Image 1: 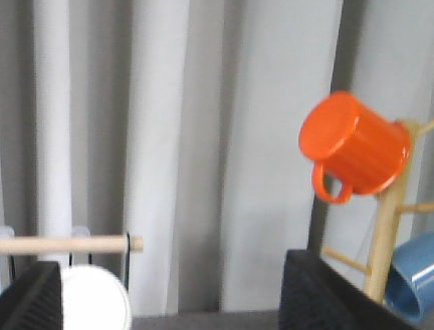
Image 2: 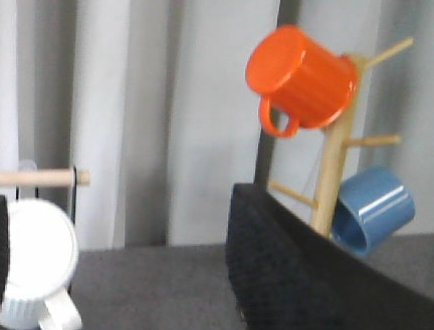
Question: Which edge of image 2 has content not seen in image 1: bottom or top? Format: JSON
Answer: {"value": "bottom"}

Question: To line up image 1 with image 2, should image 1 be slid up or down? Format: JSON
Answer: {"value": "up"}

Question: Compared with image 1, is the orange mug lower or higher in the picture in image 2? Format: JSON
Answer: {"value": "higher"}

